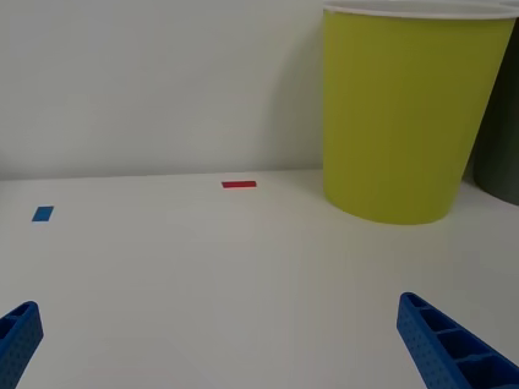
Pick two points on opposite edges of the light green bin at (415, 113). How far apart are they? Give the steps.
Real size ≈ 16.3 cm
Edges: (323, 113), (484, 113)
Apparent size = 484 - 323 = 161 px
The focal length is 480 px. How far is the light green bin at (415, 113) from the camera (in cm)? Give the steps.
Distance = focal length * real size / apparent size = 480 * 16.3 / 161 = 48.6 cm
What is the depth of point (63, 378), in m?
0.324
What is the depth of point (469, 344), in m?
0.130
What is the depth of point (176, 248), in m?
0.483
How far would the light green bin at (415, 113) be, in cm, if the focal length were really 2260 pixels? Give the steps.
Distance = focal length * real size / apparent size = 2260 * 16.3 / 161 = 228.8 cm
